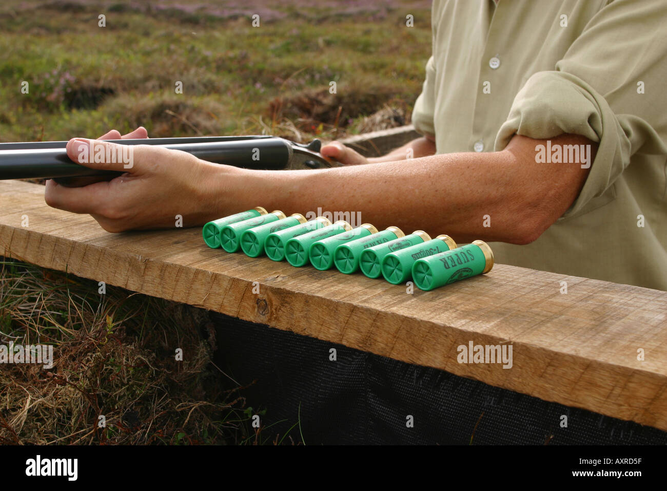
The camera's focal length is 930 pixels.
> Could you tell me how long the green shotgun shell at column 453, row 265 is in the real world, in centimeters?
5.6 centimeters.
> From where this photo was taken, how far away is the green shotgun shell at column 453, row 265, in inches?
24.3 inches.
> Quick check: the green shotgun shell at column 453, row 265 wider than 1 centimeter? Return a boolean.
True
